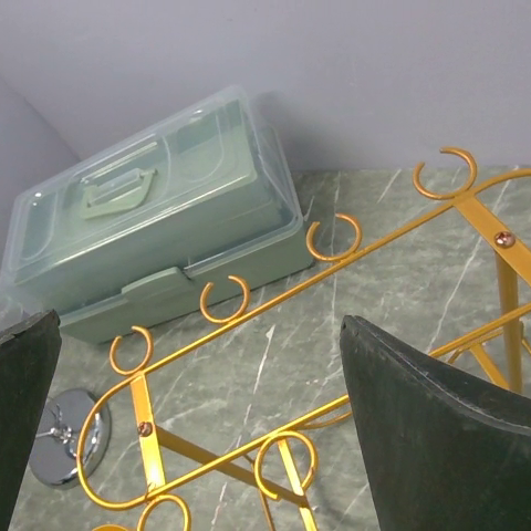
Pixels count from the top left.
Forward gap along the gripper's axis between gripper tips and the rack seen at (521, 264)? Still 2.9in.
Relative to the TCP, is the rack seen at (521, 264) off to the right? Answer yes or no. yes
